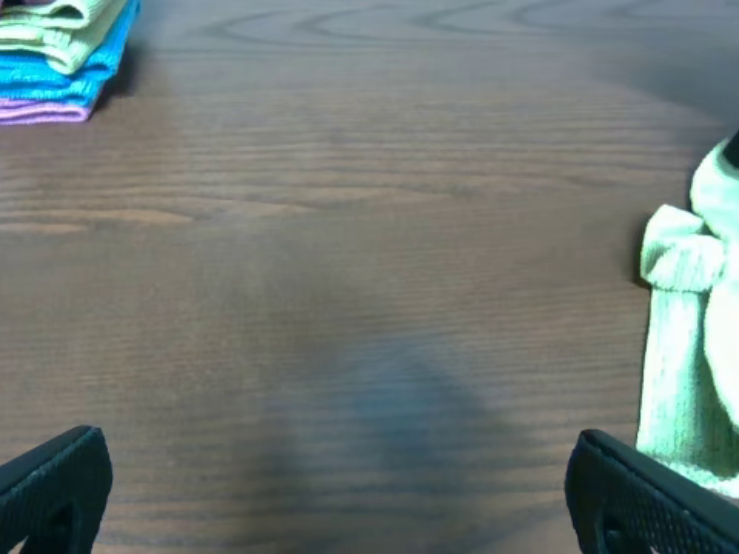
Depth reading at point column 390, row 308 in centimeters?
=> 25.9 cm
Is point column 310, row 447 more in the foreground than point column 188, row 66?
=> yes
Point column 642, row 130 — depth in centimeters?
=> 37.7 cm
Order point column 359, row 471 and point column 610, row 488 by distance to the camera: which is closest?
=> point column 610, row 488
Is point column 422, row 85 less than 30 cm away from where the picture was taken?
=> no
